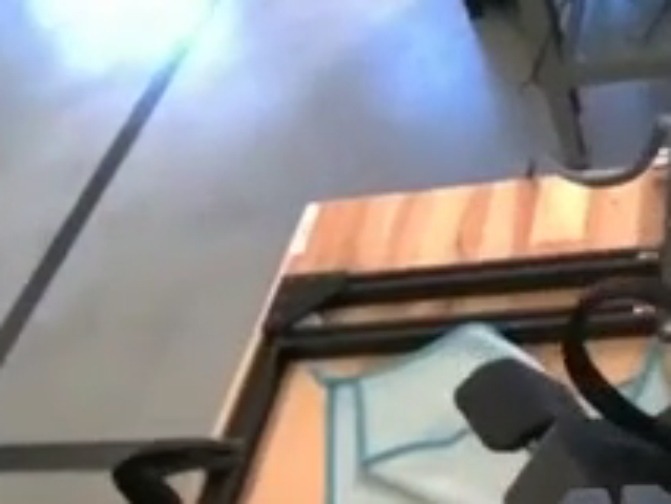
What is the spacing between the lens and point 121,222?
2770 millimetres

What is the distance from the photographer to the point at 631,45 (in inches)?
87.56

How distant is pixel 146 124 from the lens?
3.128 metres

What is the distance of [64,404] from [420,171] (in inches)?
37.57

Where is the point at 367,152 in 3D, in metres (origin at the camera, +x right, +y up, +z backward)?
(0.089, 0.244, -2.613)

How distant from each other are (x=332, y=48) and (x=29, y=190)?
939mm

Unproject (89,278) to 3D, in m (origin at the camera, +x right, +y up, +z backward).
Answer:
(-0.581, -0.073, -2.625)

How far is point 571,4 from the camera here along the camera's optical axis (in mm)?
2287

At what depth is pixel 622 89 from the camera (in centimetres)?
242.8

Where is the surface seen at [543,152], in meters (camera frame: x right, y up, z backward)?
(0.485, 0.230, -2.354)

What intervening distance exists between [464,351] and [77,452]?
62.03 inches

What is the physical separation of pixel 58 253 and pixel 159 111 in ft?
1.985

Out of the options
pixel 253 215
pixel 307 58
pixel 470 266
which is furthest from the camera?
pixel 307 58

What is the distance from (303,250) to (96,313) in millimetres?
1659

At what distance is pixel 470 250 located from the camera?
84.8 cm

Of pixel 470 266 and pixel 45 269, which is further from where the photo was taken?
pixel 45 269

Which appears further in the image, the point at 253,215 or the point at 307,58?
the point at 307,58

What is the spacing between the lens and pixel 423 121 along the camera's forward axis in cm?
263.8

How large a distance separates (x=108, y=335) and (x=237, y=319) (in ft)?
1.055

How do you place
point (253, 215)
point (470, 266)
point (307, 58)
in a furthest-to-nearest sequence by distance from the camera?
point (307, 58) > point (253, 215) > point (470, 266)

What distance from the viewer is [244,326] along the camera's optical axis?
7.447ft

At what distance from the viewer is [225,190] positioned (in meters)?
2.713

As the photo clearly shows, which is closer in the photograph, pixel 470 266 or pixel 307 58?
pixel 470 266
